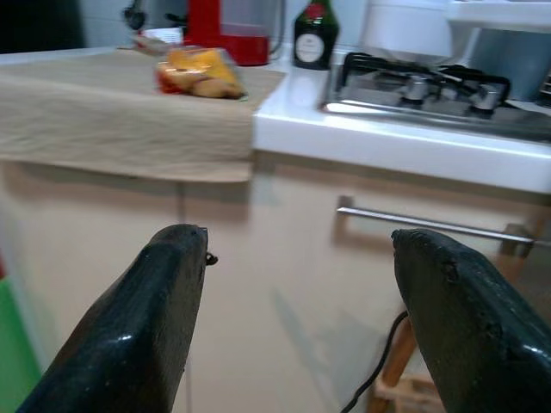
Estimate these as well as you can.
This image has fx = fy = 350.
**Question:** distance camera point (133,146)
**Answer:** 36.6 cm

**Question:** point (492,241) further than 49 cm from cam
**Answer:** no

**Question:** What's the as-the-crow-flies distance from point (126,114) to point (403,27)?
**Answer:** 46.7 cm

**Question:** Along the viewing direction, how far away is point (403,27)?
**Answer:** 57.1 cm

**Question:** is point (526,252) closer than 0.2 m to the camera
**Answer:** no

